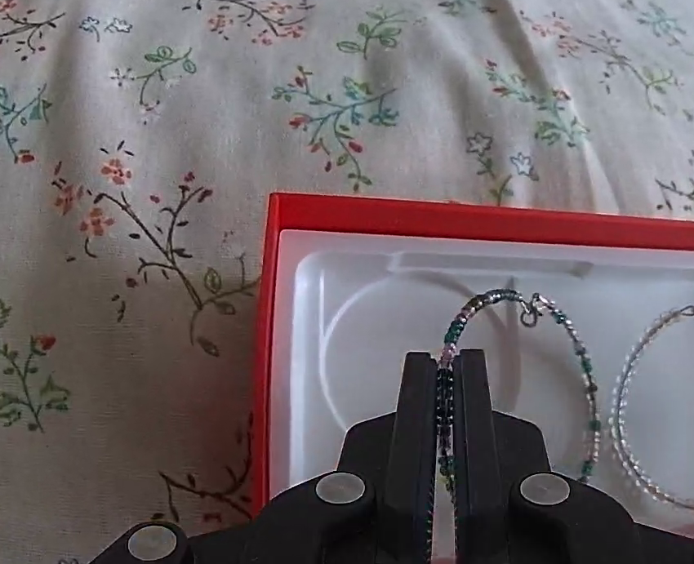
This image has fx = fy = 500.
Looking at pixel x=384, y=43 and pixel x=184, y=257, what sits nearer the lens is pixel x=184, y=257.
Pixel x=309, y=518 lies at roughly 79 mm from the camera.
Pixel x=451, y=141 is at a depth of 216 mm.
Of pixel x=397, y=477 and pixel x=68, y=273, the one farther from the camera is pixel x=68, y=273.
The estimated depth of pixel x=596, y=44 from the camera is 254 mm.
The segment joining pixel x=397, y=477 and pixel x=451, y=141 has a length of 156 mm.
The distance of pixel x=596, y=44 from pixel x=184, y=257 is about 211 mm.
